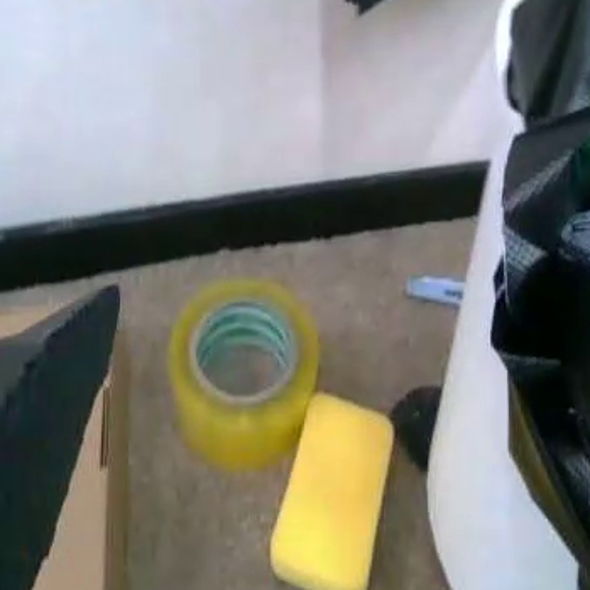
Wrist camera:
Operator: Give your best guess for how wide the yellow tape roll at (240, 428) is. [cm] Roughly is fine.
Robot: ~12cm
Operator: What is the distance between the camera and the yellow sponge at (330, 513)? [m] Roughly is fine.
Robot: ~0.39m
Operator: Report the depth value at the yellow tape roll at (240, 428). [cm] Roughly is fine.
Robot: ~41cm
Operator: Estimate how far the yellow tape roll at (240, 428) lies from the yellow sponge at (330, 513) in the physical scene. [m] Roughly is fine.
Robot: ~0.08m
